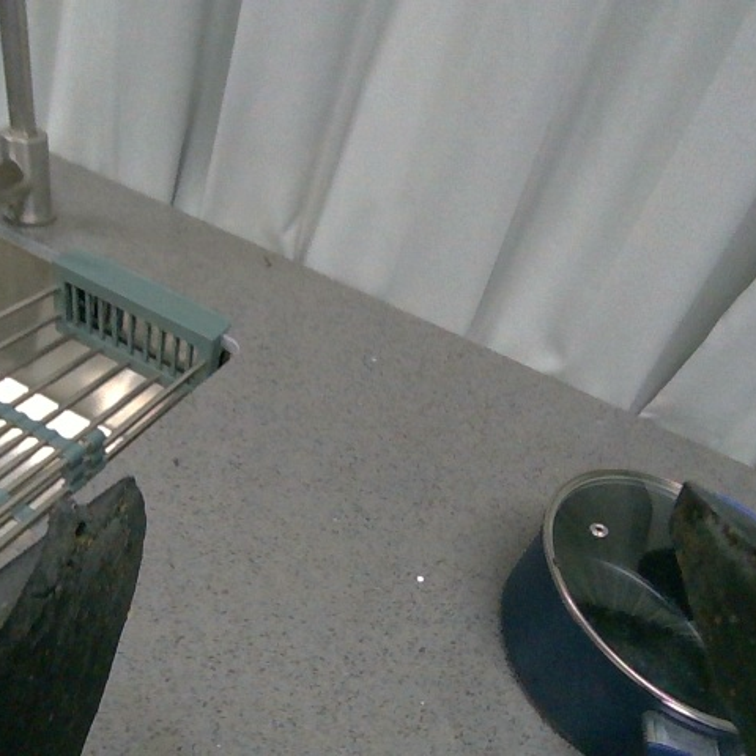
**Which thirds line would the pot at (605,652) have to cross the centre of the frame to reach: right or left?**
left

**Is the left half of the image free of the lid at (588,539)?**
yes

